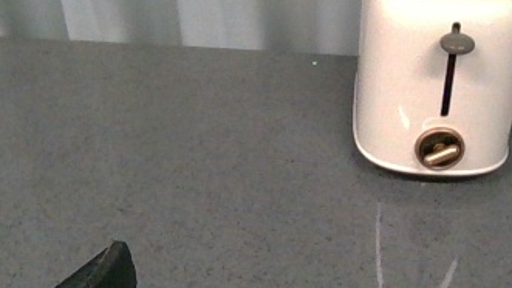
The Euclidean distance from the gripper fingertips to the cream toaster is fourteen inches.
